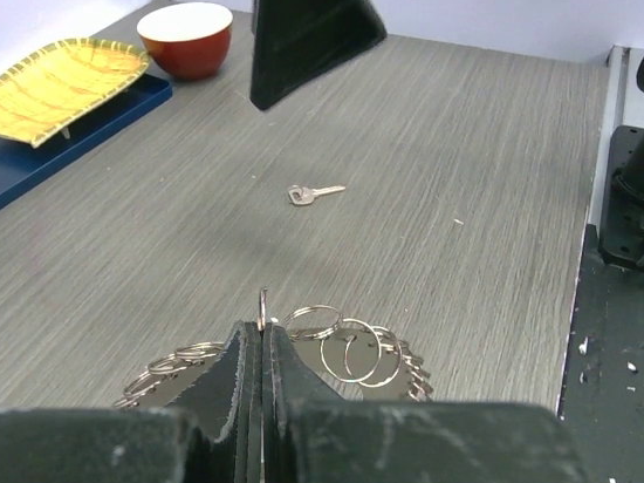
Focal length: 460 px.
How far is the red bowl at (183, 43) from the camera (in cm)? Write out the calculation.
Actual size ≈ 10.2 cm
Edges: (143, 41), (230, 41)
Size in the image = 230 - 143 = 87 px
Distance from the camera = focal length * actual size / size in the image = 460 * 10.2 / 87 = 53.9 cm
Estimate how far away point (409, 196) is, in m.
0.418
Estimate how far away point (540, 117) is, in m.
0.492
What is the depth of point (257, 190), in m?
0.436
